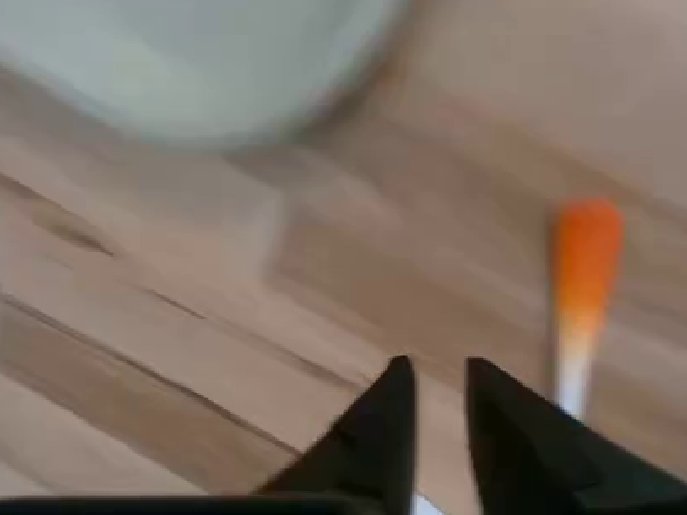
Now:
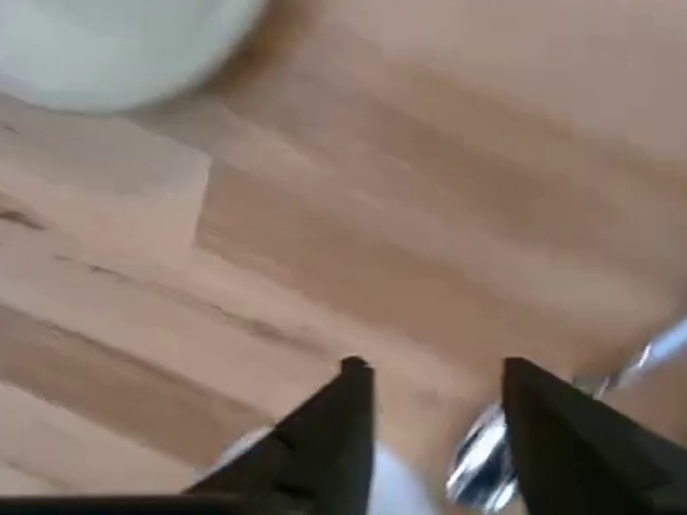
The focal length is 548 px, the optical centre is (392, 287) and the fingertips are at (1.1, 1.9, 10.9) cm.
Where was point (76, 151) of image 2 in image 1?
[160, 183]
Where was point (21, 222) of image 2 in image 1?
[95, 247]
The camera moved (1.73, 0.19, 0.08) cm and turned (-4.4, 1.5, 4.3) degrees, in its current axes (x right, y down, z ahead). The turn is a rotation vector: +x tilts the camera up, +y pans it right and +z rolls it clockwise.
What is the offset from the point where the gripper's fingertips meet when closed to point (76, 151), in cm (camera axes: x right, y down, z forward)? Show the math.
Match in image 1: (160, 183)
Lens distortion: small
With the camera's turn undone = (160, 183) rotated by (4.4, -1.5, -4.3) degrees = (130, 156)
Shift in x = 130 - 76 = 54 px
Pixels from centre = 130 - 392 = -262 px
Depth = (focal length * move right - pixels from centre * move ahead) / shift = (548 * 1.73 - (-262) * 0.08) / 54 = (948.04 - (-20.96)) / 54 = 969 / 54 = 17.9 cm
Right of the camera = (x - centre x) * depth / focal length = (76 - 392) * 17.9 / 548 = -10.3 cm
Down from the camera = (y - centre y) * depth / focal length = (151 - 287) * 17.9 / 548 = -4.4 cm
Offset = (right, down, depth) - fingertips = (-10.3, -4.4, 17.9) - (1.1, 1.9, 10.9) = (-11.4, -6.3, 7.0) cm
Would closing now pinch that exact spot? no
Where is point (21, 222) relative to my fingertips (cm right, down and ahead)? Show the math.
Match in image 1: (95, 247)
Lens distortion: small
With the camera's turn undone = (95, 247) rotated by (4.4, -1.5, -4.3) degrees = (70, 227)
Shift in x = 70 - 21 = 49 px
Pixels from centre = 70 - 392 = -322 px
Depth = (focal length * move right - pixels from centre * move ahead) / shift = (548 * 1.73 - (-322) * 0.08) / 49 = (948.04 - (-25.76)) / 49 = 973.8 / 49 = 19.9 cm
Right of the camera: about -13.7 cm
Down from the camera: about -2.4 cm
Offset = (right, down, depth) - fingertips = (-13.7, -2.4, 19.9) - (1.1, 1.9, 10.9) = (-14.8, -4.3, 9.0) cm
Would closing now pinch that exact spot? no
